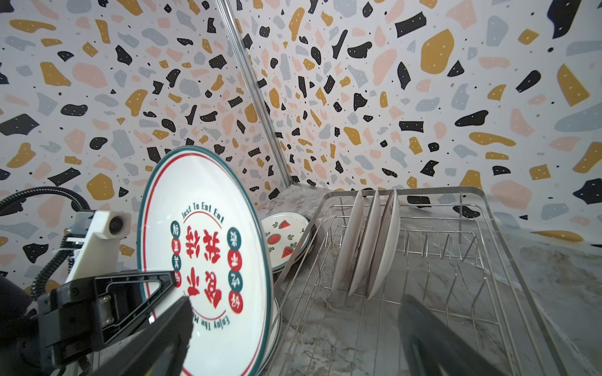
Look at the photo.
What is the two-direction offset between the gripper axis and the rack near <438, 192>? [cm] right by 28.1 cm and down by 10.8 cm
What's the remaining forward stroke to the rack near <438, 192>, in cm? 29.7 cm
